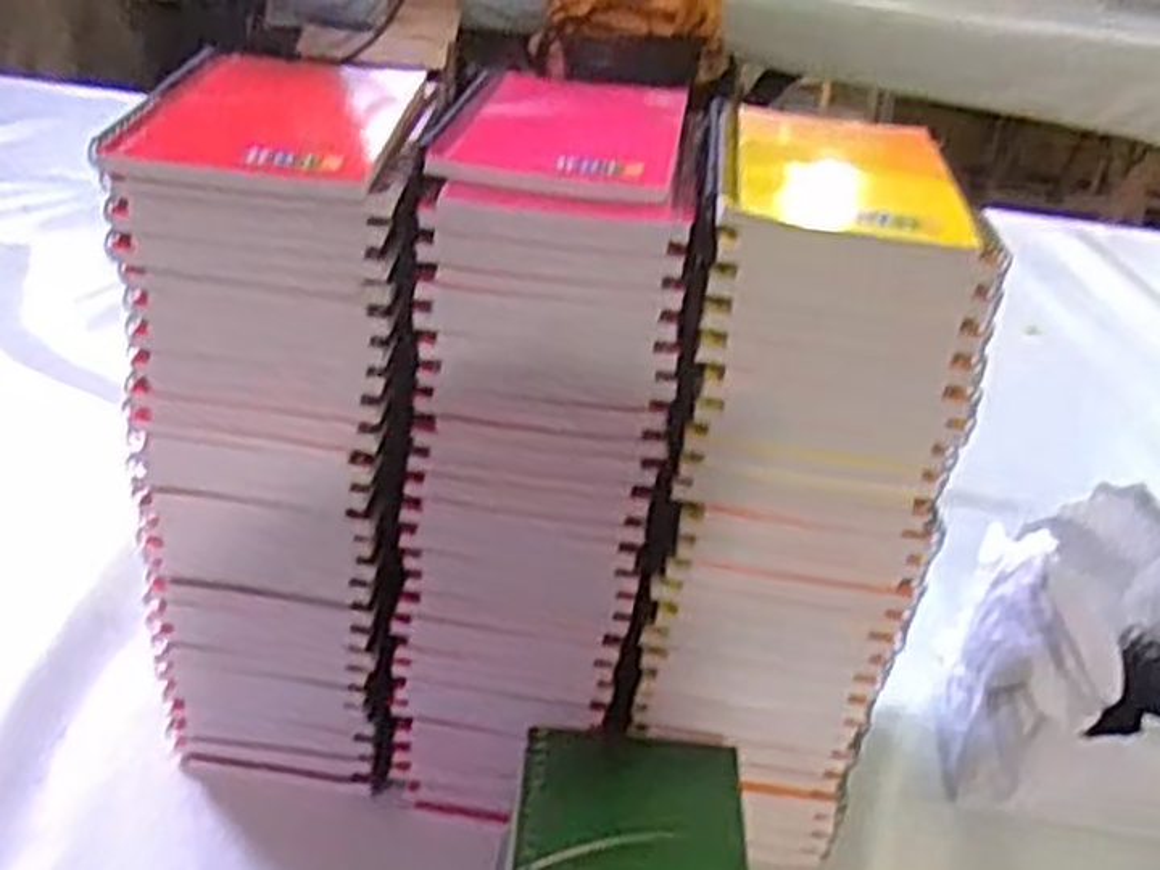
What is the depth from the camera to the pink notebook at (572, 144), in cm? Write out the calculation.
Edge pixels: (441, 122), (680, 150)
Physical span across the view ≈ 8.7 cm
Apparent span = √((680 − 441)² + (150 − 122)²) = 241 px
Focal length ≈ 1180 px
Depth = focal length × physical span ÷ apparent span = 1180 × 8.7 ÷ 241 = 42.6 cm
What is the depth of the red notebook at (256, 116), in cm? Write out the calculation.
Edge pixels: (118, 120), (401, 144)
Physical span across the view ≈ 10.4 cm
Apparent span = √((401 − 118)² + (144 − 120)²) = 284 px
Depth = focal length × physical span ÷ apparent span = 1180 × 10.4 ÷ 284 = 43.2 cm
